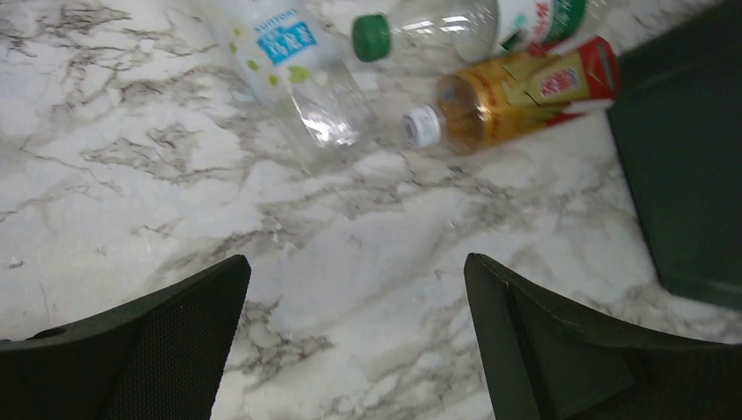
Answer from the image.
<question>Turn this picture upside down. Is the bottle at <521, 92> then on the left or right of the green cap at <372, 34>? Answer in JSON.</question>
<answer>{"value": "left"}</answer>
<question>Suppose two copies of the bottle at <521, 92> slid sideways at the same speed in opposite directions. Which way, right or left, is the one that exits the photo first going? Answer in JSON.</question>
<answer>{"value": "right"}</answer>
